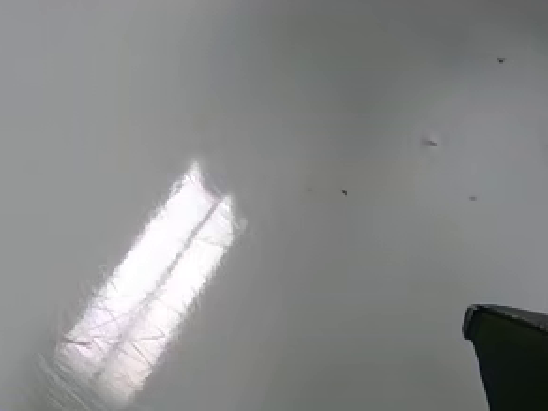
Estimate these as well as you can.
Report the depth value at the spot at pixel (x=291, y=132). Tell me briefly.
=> Somewhere near 17.8 cm.
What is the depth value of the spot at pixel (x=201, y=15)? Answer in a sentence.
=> I'd say 18.9 cm.
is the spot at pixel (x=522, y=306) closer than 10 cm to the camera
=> no
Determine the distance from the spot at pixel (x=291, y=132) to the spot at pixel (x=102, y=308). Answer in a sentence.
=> I'd say 6.2 cm.
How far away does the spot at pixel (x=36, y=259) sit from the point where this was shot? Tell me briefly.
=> Close to 14.7 cm.
